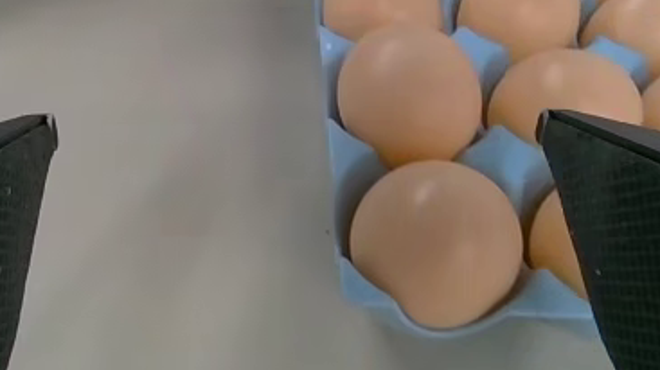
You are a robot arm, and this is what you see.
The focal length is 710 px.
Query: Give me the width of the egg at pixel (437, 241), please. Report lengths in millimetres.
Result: 41 mm
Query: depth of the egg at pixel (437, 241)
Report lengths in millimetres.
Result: 176 mm
